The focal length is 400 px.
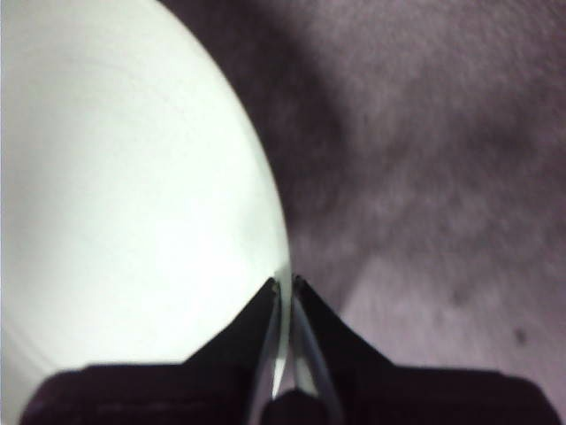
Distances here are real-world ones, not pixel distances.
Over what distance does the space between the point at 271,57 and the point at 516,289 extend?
0.12 meters

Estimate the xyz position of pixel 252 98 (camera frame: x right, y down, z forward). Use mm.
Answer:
(-13, -40, 143)

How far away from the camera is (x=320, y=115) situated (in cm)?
13.9

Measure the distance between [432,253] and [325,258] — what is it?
3.8cm

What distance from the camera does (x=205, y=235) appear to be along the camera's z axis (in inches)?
6.16

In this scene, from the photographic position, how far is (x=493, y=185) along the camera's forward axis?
131 mm

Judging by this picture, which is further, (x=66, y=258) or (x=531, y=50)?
(x=66, y=258)

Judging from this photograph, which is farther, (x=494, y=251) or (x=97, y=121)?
(x=97, y=121)

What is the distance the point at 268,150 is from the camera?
14.6 cm

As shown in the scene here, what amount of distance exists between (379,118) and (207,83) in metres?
0.06

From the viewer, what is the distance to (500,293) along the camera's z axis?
0.14 metres

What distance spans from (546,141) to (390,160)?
0.154ft

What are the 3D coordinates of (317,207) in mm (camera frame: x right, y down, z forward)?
(10, -1, 147)

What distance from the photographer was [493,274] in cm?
13.7

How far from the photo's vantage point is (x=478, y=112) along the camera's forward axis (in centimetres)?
12.7

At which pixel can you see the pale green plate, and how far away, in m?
[125,204], 0.164 m

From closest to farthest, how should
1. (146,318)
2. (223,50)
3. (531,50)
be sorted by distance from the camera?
1. (531,50)
2. (223,50)
3. (146,318)

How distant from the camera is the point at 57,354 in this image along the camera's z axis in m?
0.19
